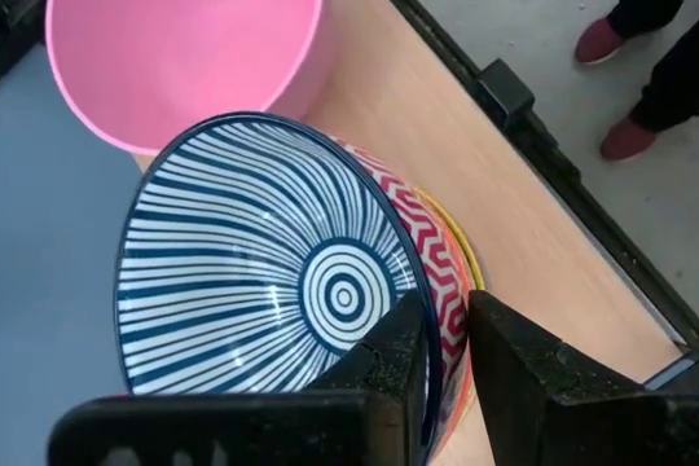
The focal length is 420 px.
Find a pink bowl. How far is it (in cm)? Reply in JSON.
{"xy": [165, 64], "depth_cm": 24.6}
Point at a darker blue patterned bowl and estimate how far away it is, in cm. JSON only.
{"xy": [268, 259], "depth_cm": 15.8}
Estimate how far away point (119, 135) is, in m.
0.201
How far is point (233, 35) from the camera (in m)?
0.254
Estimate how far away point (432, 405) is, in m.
0.089
